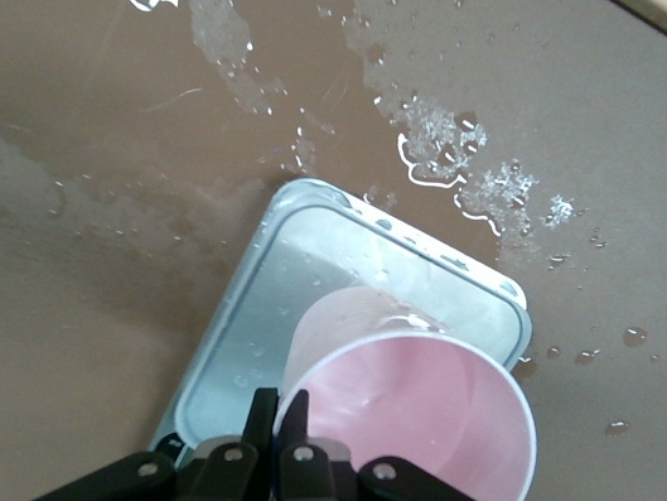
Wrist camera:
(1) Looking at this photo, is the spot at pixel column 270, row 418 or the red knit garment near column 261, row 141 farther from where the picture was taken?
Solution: I can't spot any red knit garment.
